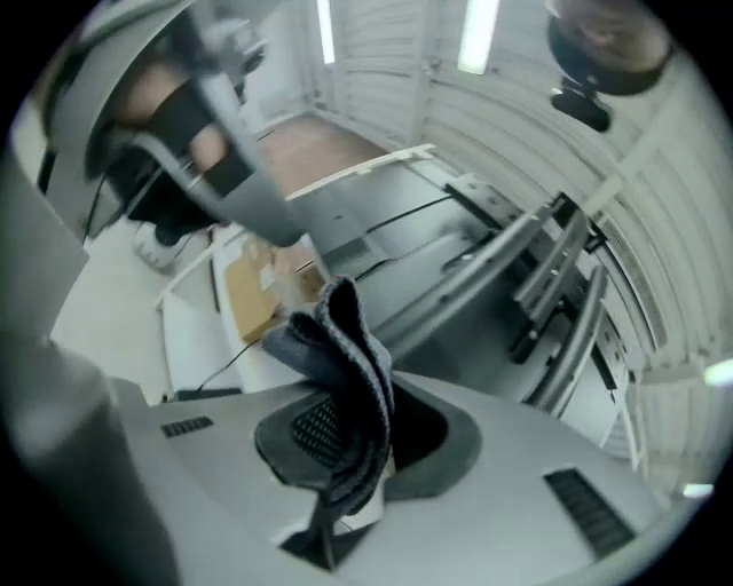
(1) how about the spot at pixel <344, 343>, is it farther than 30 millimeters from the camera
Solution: yes
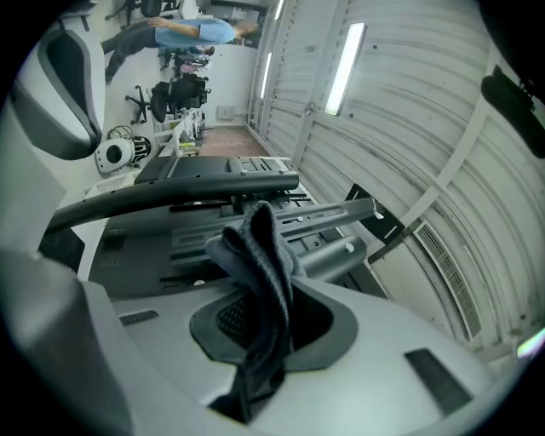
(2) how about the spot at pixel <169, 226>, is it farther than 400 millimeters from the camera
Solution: no
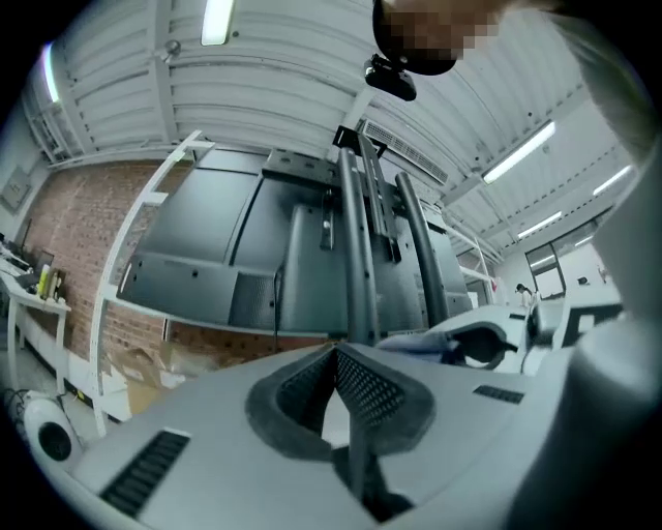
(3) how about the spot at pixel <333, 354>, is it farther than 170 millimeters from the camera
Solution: no
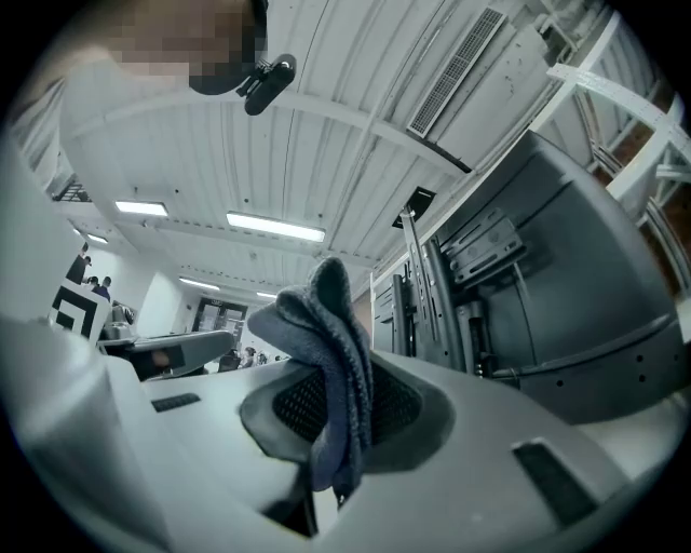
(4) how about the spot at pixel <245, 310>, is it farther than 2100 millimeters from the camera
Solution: yes
